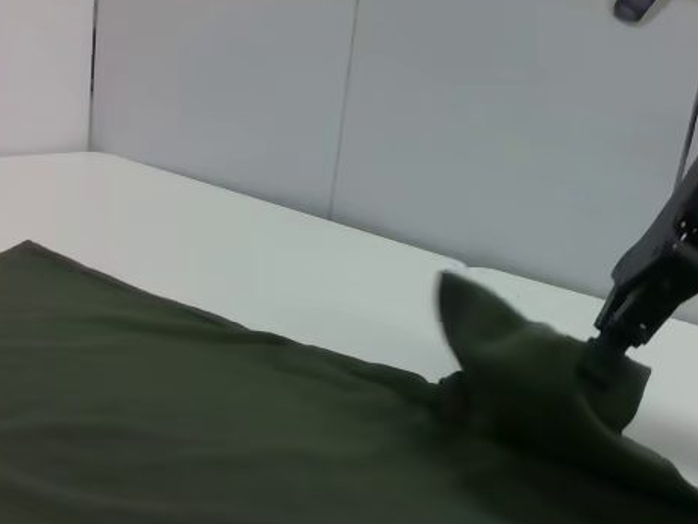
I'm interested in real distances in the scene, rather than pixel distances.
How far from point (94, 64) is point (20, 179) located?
9.45 inches

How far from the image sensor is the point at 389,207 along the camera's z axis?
40.01 inches

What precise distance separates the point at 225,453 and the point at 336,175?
0.582 metres

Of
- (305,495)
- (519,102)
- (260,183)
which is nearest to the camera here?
(305,495)

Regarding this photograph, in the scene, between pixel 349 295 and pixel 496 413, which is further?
pixel 349 295

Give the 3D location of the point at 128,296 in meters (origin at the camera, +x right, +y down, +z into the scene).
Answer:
(-0.171, 0.027, 0.721)

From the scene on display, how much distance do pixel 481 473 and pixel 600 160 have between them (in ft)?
1.485

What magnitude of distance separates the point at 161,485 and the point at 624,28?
0.604 meters

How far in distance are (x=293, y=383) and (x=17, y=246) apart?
332 millimetres

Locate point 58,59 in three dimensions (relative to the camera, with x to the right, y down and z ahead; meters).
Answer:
(-0.360, -0.251, 1.166)

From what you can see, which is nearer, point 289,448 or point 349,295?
point 289,448

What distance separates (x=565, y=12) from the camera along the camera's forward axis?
87.3cm

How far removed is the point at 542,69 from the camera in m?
0.894

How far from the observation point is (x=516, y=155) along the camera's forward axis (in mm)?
924

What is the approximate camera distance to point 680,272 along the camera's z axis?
0.482 meters

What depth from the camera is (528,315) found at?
818 mm

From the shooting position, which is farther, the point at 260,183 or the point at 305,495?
the point at 260,183

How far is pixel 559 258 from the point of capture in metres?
0.919

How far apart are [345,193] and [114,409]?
0.548 m

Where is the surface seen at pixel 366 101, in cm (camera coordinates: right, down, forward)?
(1.9, -17.5, 100.8)

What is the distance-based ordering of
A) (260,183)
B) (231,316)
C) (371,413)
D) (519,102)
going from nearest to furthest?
(371,413) → (231,316) → (519,102) → (260,183)

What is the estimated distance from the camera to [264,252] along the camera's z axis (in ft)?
2.946

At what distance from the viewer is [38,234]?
855 mm
